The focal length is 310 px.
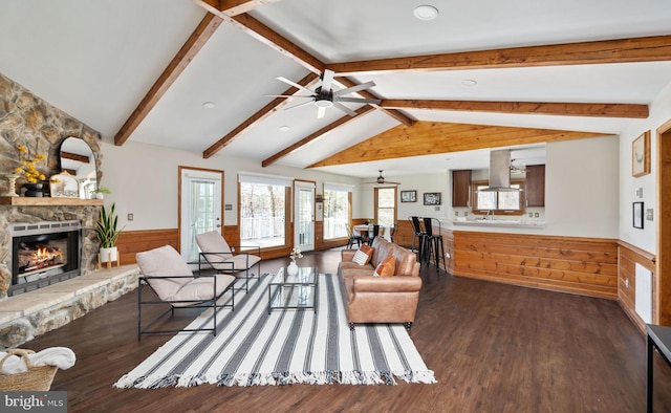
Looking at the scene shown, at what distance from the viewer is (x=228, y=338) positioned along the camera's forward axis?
3061 millimetres

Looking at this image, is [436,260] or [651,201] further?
[436,260]

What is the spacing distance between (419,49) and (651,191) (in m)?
2.75

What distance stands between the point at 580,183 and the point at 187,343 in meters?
5.66

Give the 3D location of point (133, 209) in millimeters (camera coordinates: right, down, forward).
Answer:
(-3421, 44, 5297)

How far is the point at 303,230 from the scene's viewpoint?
8.80 m

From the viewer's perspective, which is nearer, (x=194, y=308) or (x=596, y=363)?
(x=596, y=363)

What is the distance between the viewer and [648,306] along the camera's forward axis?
3205mm

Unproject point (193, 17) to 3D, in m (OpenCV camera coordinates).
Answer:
(-1.33, -1.78, 2.93)

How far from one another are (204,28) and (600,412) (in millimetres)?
4314

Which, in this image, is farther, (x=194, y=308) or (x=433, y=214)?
(x=433, y=214)

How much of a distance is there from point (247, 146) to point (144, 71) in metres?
2.94

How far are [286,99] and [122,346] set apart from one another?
11.8 ft

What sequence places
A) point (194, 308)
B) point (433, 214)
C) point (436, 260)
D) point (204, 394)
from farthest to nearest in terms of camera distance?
point (433, 214) → point (436, 260) → point (194, 308) → point (204, 394)

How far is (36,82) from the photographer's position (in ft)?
10.7

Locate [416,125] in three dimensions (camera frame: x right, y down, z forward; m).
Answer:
(1.68, -1.68, 6.45)

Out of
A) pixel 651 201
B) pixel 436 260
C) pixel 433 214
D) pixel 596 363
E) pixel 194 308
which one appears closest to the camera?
pixel 596 363

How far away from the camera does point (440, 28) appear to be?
102 inches

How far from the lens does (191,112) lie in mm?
4688

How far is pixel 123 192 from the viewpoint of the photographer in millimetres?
5156

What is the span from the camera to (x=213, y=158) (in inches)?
257

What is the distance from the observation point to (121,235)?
5094 millimetres

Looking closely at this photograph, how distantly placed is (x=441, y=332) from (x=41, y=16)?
457 cm
